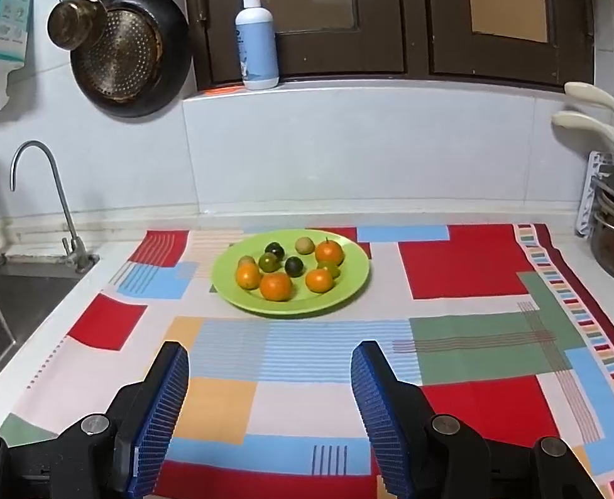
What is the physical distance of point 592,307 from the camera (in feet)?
1.42

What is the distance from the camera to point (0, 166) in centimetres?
63.6

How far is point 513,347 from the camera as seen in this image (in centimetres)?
39.2

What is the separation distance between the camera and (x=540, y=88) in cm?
57.6

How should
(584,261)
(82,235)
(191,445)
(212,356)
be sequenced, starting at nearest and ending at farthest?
(191,445), (212,356), (584,261), (82,235)

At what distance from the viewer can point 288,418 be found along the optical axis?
0.34m

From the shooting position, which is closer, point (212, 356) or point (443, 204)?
point (212, 356)

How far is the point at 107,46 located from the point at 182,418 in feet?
1.77

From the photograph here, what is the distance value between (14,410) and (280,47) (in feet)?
2.15

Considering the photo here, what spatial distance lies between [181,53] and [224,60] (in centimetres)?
9.9

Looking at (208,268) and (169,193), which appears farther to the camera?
(169,193)

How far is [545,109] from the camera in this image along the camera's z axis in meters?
0.53

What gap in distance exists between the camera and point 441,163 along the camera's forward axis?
599 mm

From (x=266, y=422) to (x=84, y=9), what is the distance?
59.3cm

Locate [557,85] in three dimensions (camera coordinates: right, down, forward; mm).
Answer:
(478, -301, 569)

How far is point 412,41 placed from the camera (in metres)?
0.56

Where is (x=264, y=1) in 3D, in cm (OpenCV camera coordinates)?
(-6.4, -42.5, 56.2)

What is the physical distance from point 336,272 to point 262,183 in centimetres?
21.1

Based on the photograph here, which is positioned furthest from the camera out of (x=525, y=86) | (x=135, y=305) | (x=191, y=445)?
(x=525, y=86)

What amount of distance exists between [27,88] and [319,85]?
0.56m

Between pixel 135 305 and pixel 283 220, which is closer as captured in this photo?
pixel 135 305

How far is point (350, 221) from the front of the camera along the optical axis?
64.0 cm

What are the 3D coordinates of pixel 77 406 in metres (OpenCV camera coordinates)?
(-0.238, 0.169, 0.332)
